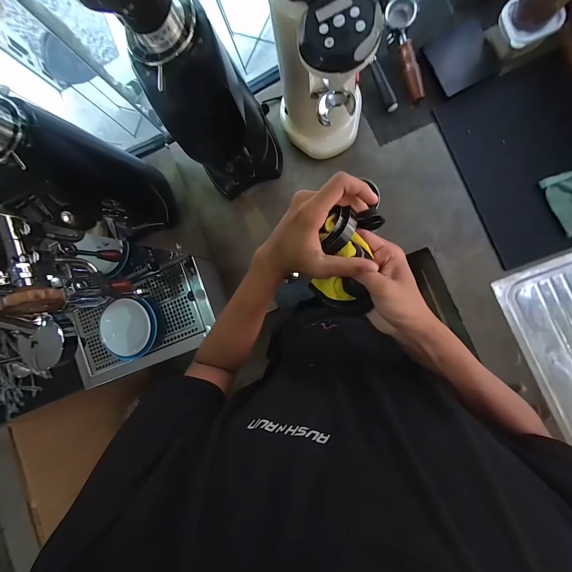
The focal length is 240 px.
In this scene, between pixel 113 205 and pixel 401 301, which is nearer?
pixel 401 301

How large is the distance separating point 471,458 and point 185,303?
0.56 m

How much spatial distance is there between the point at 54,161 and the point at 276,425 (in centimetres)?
61.8

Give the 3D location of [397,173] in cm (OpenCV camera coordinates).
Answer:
(29.2, -29.3, 63.8)

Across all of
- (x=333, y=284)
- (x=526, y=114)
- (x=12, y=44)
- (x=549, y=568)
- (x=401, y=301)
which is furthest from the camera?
(x=12, y=44)

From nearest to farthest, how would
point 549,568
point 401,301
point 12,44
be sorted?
point 549,568
point 401,301
point 12,44

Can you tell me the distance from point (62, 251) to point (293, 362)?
1.406 ft

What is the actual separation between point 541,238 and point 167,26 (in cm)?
88.2

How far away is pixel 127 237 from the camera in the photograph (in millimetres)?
719

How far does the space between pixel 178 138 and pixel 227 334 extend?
358 mm

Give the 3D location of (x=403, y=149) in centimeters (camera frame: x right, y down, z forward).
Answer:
(31.3, -36.5, 65.1)

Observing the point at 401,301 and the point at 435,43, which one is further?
the point at 435,43

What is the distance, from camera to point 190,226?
74.1cm

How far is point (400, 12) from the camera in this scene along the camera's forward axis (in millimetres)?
596

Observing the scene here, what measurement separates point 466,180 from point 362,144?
0.28 meters

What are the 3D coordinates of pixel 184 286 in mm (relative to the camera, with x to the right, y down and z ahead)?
(-244, 1, 588)

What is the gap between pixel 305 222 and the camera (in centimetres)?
25.7

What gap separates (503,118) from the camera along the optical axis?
0.59 meters

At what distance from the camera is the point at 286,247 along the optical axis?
28.4 centimetres

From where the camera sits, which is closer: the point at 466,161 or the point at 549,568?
the point at 549,568

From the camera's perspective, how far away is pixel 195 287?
0.58 metres

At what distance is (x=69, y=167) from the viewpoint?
1.636 feet

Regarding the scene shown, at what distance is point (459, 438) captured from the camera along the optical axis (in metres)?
0.20
